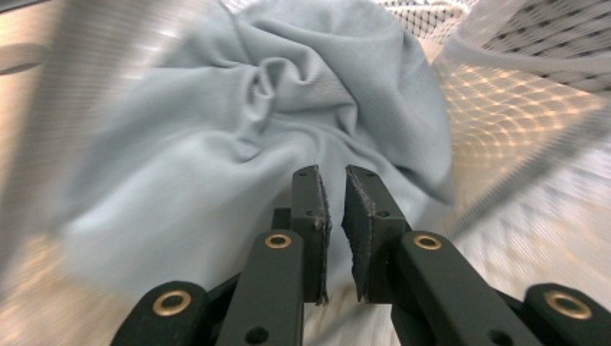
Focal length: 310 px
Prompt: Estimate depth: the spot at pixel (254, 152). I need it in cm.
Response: 16.8 centimeters

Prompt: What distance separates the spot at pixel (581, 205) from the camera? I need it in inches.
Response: 6.8 inches

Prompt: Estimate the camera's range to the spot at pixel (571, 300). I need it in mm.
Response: 57 millimeters

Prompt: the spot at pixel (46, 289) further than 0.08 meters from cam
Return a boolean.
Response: true

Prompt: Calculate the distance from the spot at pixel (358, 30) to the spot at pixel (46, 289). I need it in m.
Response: 0.206 meters

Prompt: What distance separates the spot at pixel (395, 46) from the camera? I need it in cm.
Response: 19.1 centimeters

